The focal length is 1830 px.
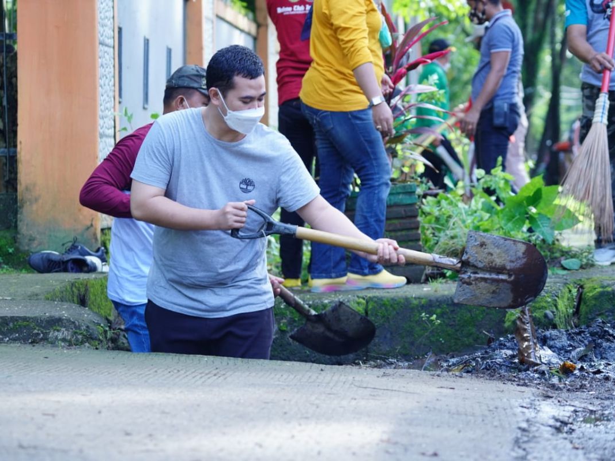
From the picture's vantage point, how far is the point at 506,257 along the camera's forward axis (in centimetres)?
741

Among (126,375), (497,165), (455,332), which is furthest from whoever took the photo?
(497,165)

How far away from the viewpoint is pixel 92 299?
31.3 feet

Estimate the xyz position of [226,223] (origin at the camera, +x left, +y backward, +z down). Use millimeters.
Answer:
(283, -6396, -25)

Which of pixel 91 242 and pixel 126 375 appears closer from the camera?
pixel 126 375

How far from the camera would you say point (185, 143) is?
6.80m

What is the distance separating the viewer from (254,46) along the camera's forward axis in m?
21.2

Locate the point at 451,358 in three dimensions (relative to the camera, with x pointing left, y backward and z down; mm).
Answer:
(-701, -8964, 627)

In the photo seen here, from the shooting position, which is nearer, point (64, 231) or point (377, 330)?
point (377, 330)

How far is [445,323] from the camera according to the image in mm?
9398

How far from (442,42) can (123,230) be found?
417 inches

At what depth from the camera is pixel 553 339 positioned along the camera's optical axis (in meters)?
8.67

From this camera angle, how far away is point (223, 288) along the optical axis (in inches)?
279

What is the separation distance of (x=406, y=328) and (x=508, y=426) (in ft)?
13.7

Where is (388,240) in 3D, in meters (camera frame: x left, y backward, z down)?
(-0.31, -6.95, 0.04)

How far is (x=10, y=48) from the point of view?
1158 cm

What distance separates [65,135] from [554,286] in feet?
10.7

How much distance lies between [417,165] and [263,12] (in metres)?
8.72

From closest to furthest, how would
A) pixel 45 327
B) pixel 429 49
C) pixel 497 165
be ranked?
pixel 45 327 → pixel 497 165 → pixel 429 49

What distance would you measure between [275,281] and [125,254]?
29.4 inches

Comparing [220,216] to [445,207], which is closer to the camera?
[220,216]

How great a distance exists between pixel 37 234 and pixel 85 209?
0.33 meters

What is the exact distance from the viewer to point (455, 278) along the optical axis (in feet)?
35.9
